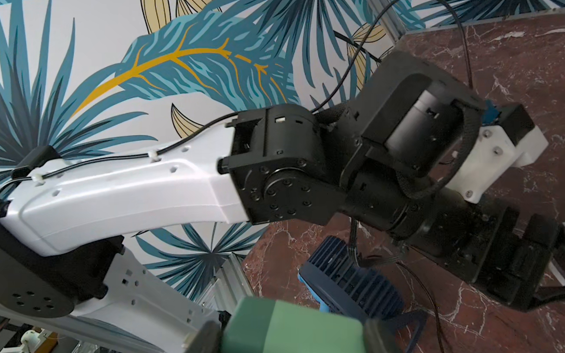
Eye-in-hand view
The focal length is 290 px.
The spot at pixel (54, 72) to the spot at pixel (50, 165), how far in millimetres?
~389 millimetres.

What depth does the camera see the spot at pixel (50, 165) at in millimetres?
~258 millimetres.

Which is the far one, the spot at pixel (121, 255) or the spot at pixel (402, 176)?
The spot at pixel (121, 255).

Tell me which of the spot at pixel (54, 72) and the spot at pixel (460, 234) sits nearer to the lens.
The spot at pixel (460, 234).

